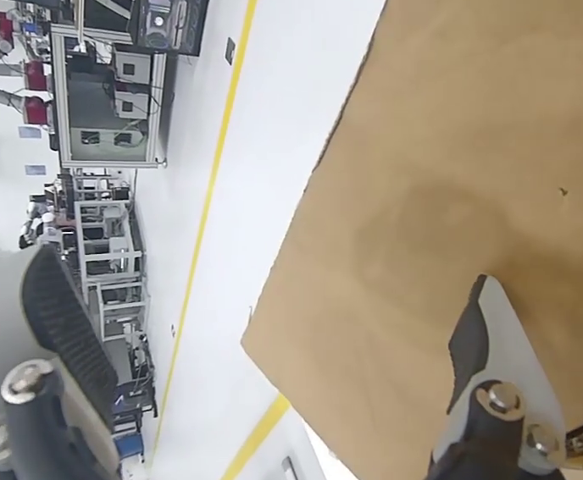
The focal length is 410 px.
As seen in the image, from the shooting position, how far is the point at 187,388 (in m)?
3.639

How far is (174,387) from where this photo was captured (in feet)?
13.616

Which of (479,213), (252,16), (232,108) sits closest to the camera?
(479,213)

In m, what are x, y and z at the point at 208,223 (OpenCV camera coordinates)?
(-0.565, -0.116, 2.768)

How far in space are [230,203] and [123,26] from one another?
4.956 feet

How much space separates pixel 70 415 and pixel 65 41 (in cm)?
344.2

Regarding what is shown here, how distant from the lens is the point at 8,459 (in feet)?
0.236

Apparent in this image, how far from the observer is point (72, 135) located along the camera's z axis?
3281mm

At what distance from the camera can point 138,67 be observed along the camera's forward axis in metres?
3.006

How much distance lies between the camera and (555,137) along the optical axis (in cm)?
10.2

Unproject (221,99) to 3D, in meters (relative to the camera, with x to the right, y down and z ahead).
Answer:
(-0.409, -0.822, 2.382)

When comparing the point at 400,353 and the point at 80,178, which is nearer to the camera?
the point at 400,353

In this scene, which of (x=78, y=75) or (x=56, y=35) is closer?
(x=56, y=35)

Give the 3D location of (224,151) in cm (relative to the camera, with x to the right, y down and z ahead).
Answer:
(-40.1, -52.5, 242.5)

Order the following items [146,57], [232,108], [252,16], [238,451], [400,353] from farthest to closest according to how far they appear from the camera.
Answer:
[146,57] > [238,451] > [232,108] > [252,16] > [400,353]

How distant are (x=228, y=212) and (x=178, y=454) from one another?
315.2cm

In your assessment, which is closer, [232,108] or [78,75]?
[232,108]

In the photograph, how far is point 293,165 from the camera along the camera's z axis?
1755mm

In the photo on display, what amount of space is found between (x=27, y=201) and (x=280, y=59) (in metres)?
5.690

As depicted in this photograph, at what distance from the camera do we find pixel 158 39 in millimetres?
2536

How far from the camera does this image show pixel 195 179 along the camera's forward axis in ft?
9.584

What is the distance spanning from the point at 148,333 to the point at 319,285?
565.6cm

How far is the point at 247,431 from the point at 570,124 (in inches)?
103.98
